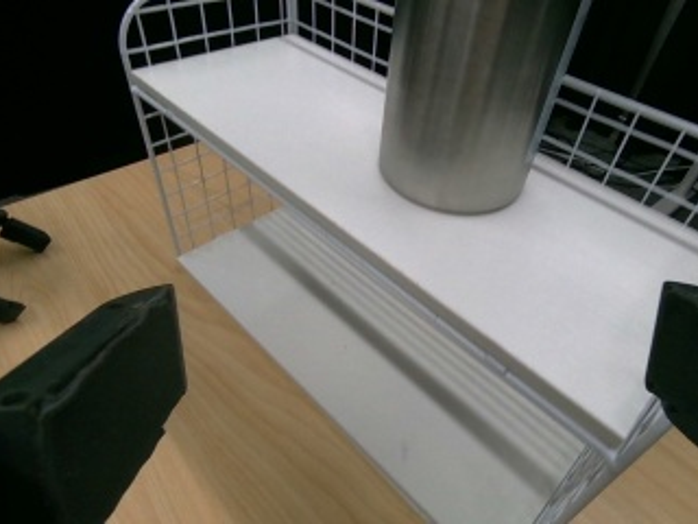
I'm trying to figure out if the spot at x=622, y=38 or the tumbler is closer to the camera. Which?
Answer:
The tumbler
